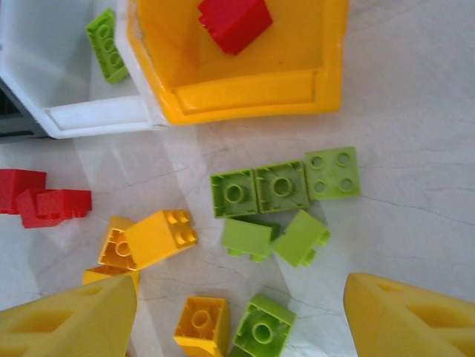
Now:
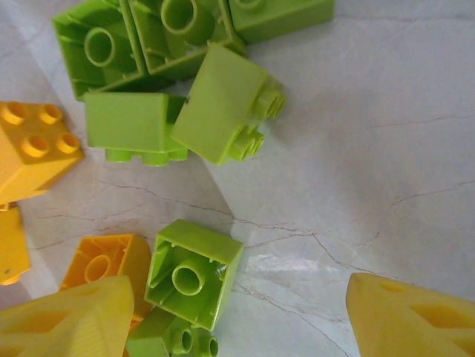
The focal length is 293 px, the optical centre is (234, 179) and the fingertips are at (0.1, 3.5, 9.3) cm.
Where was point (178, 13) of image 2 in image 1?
[280, 185]
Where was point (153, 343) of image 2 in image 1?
out of view
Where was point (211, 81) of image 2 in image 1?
[298, 227]
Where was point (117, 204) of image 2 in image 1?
[213, 277]
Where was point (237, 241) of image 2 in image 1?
[292, 312]
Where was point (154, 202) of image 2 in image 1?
[239, 280]
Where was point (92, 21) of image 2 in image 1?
[229, 176]
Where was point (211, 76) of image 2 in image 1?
[298, 225]
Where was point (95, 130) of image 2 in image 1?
[227, 238]
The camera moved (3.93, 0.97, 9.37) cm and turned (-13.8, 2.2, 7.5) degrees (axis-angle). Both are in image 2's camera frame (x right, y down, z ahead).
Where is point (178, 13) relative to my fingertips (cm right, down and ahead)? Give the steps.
Same point in image 1: (280, 185)
Lens distortion: small
Corrected for the turn = (280, 185) rotated by (13.8, -2.2, -7.5) degrees = (265, 108)
Shift in y = 108 - 13 = 95 px
Pixels from centre = 108 - 179 = -71 px
Depth = (focal length × move down - pixels from centre × move ahead) / shift = (293 × 0.97 - (-71) × 9.37) / 95 = (284.21 - (-665.27)) / 95 = 949.48 / 95 = 10.0 cm
Right of the camera = (x - centre x) × depth / focal length = (178 - 234) × 10.0 / 293 = -1.9 cm
Down from the camera = (y - centre y) × depth / focal length = (13 - 179) × 10.0 / 293 = -5.7 cm
Offset = (right, down, depth) - fingertips = (-1.9, -5.7, 10.0) - (0.1, 3.5, 9.3) = (-2.0, -9.2, 0.7) cm
Between the fingers? no
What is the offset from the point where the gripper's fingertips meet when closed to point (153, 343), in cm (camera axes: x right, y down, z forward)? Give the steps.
Same point in image 1: out of view, so can't triangulate
Depth by eye ≈ 11.3 cm
Right of the camera = (x - centre x) × depth / focal length = (153 - 234) × 11.3 / 293 = -3.1 cm
Down from the camera = (y - centre y) × depth / focal length = (343 - 179) × 11.3 / 293 = 6.3 cm
Offset = (right, down, depth) - fingertips = (-3.1, 6.3, 11.3) - (0.1, 3.5, 9.3) = (-3.2, 2.8, 2.0) cm
Between the fingers? no
